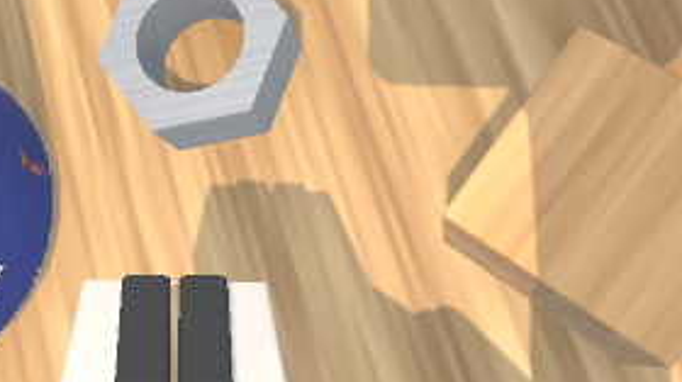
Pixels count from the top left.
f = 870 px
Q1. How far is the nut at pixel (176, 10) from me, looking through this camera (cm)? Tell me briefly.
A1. Estimated at 16.5 centimetres.

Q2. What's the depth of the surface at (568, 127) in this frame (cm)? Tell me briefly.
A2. The depth is 12.8 centimetres.

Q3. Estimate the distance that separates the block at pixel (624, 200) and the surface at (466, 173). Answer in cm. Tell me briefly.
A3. Around 4.0 centimetres, point to point.

